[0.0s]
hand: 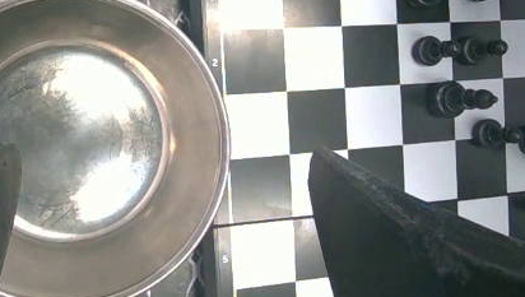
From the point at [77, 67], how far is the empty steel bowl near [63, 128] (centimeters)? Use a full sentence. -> distance from the point at [77, 67] to the empty steel bowl near [63, 128] is roughly 3.0 cm
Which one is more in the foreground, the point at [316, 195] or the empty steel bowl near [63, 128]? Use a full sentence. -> In the depth comparison of the point at [316, 195] and the empty steel bowl near [63, 128], the closer one is the point at [316, 195].
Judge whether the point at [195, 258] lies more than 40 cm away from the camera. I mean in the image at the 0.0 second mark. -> Nope.
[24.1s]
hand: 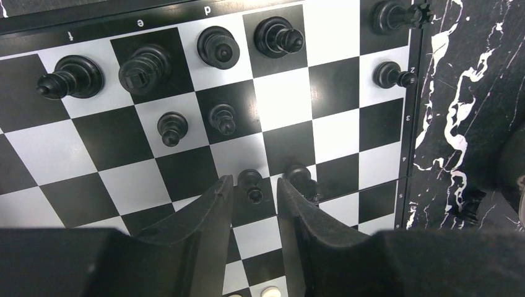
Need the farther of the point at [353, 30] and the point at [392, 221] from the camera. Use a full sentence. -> Comparing the point at [392, 221] and the point at [353, 30], the more distant object is the point at [392, 221].
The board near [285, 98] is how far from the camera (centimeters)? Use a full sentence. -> From the lens, the board near [285, 98] is about 15.3 cm away.
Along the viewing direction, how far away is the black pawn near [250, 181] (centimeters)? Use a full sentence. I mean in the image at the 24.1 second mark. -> The camera is separated from the black pawn near [250, 181] by 16.3 cm.
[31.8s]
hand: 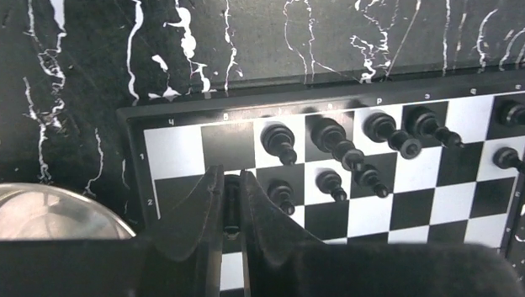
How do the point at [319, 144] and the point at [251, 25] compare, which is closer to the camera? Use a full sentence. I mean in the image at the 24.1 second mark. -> Of the point at [319, 144] and the point at [251, 25], the camera is closer to the point at [251, 25].
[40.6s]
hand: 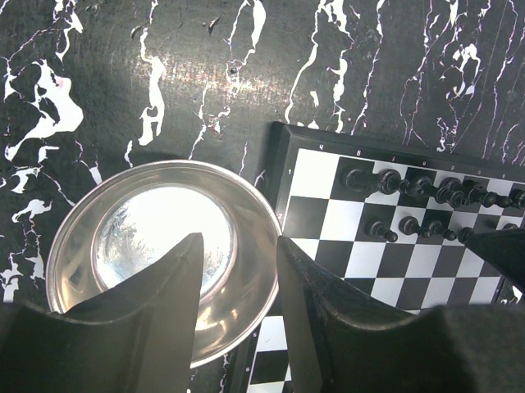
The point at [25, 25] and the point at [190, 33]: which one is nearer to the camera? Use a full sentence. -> The point at [25, 25] and the point at [190, 33] differ in depth, and the closer of them is the point at [25, 25].
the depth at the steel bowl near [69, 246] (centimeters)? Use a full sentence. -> From where the picture was taken, the steel bowl near [69, 246] is about 18.8 cm away.
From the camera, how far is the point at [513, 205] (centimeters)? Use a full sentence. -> The range from the camera to the point at [513, 205] is 33.8 cm.
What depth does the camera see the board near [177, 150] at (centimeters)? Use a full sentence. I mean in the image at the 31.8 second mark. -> The camera sees the board near [177, 150] at a depth of 21.6 cm.
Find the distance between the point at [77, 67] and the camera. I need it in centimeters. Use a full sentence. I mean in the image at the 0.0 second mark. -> The point at [77, 67] appears at a camera distance of 25.4 cm.
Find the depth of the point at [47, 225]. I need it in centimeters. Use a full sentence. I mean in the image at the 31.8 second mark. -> From the lens, the point at [47, 225] is about 23.1 cm away.
